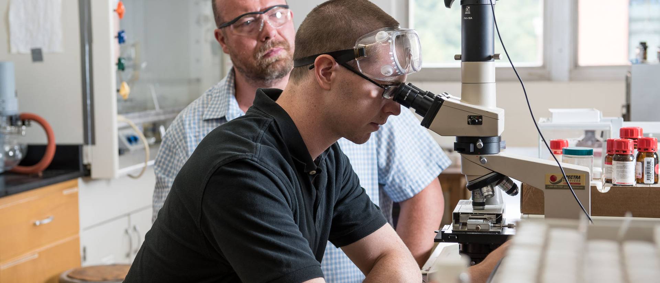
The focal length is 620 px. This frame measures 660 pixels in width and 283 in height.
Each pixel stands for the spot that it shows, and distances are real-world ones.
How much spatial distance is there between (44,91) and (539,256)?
2.80m

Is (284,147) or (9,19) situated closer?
(284,147)

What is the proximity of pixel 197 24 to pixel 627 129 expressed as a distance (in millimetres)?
3096

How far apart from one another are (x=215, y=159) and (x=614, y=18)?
159 inches

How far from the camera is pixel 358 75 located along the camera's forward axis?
119cm

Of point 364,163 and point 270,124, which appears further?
point 364,163

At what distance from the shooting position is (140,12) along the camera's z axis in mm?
3480

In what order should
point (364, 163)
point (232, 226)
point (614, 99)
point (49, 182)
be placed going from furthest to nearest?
point (614, 99) → point (49, 182) → point (364, 163) → point (232, 226)

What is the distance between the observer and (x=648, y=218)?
133cm

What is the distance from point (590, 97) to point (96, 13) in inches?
123

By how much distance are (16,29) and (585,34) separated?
3596 millimetres

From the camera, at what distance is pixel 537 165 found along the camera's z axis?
3.64 feet

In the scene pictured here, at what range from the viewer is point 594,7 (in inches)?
170

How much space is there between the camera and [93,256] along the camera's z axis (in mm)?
2998

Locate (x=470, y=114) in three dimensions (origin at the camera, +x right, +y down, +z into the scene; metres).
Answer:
(0.25, -0.05, 1.10)

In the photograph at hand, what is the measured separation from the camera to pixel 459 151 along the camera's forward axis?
1.14m

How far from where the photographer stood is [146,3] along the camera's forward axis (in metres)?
3.54

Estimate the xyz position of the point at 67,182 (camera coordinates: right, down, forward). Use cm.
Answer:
(-117, 18, 277)

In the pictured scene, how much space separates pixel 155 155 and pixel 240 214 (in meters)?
2.66

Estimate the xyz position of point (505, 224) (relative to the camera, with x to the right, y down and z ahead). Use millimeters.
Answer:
(348, 166, 1231)

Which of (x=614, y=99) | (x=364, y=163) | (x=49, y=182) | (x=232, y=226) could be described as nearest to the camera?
(x=232, y=226)

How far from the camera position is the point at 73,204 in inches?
111

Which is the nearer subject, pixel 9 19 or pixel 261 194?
pixel 261 194
